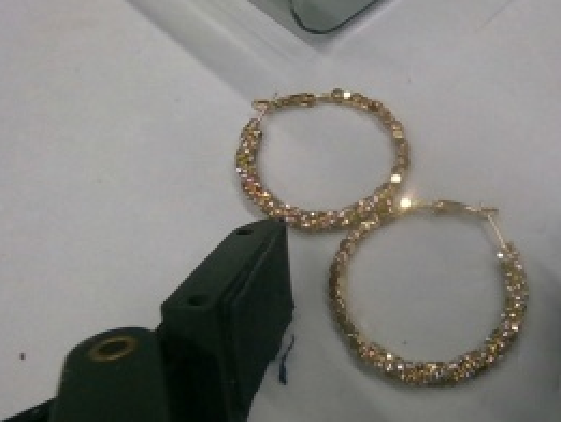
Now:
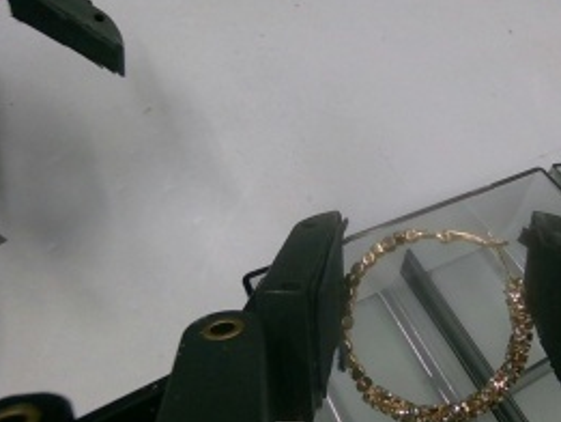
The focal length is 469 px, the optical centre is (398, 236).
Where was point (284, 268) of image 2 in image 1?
on the gripper
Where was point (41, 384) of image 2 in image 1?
out of view
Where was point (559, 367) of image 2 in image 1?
on the gripper
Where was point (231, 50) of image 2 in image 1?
out of view
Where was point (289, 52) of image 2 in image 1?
out of view
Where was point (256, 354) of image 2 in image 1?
on the gripper
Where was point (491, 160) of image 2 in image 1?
out of view
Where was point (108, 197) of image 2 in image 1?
out of view
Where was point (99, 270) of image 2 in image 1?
out of view
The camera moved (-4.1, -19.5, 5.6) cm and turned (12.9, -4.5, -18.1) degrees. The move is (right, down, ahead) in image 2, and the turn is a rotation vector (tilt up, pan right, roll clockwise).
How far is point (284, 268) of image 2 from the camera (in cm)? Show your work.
Match in image 1: it moves with the camera, so can't triangulate
Depth ≈ 8.1 cm
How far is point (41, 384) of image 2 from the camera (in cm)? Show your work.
Match in image 1: out of view, so can't triangulate
Depth ≈ 15.7 cm
